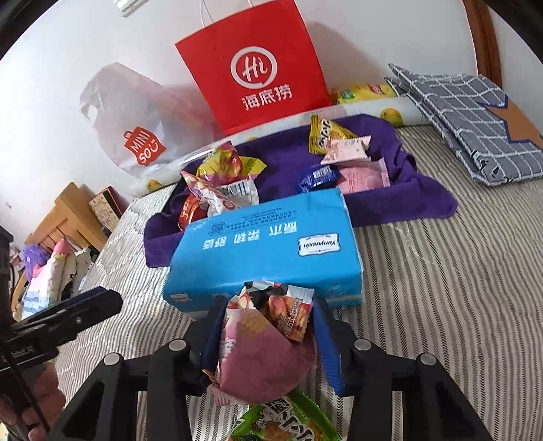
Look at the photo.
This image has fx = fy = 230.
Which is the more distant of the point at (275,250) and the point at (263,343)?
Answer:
point at (275,250)
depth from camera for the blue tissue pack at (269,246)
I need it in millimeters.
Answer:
158
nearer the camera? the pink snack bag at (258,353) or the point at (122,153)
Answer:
pink snack bag at (258,353)
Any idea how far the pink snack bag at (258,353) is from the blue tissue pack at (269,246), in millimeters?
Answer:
83
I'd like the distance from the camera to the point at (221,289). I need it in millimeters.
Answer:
151
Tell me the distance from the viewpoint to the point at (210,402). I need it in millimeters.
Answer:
136
